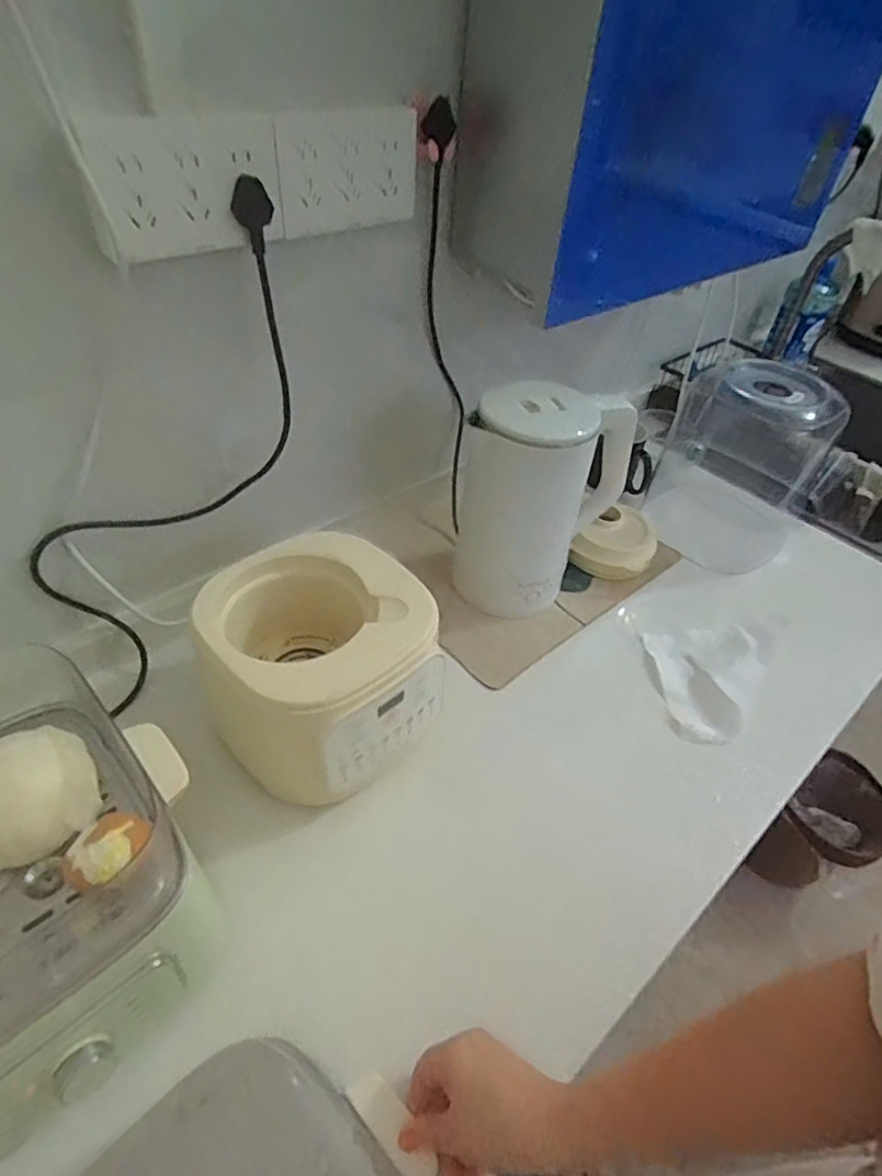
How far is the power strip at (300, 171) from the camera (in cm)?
52.9
